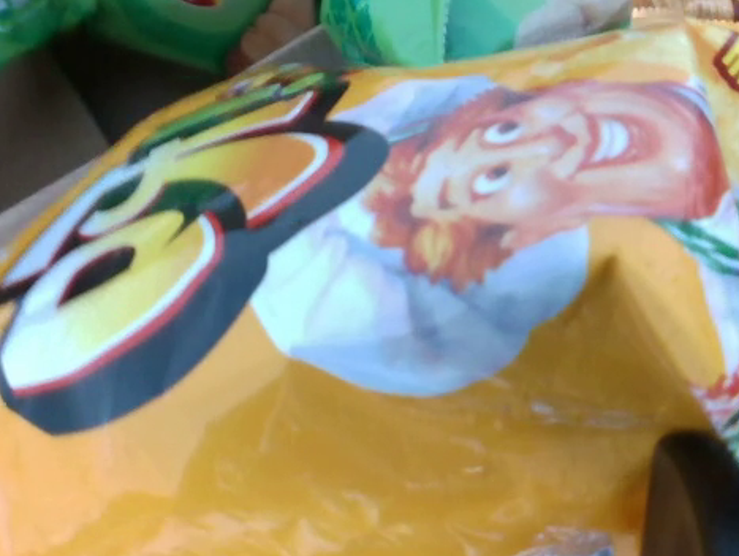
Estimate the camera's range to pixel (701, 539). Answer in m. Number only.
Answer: 0.088
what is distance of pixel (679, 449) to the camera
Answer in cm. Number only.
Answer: 10.7
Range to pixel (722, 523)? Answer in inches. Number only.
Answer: 3.5
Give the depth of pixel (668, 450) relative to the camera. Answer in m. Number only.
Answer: 0.108
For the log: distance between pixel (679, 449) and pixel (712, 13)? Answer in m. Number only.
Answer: 0.376
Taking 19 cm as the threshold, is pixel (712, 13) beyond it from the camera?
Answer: yes
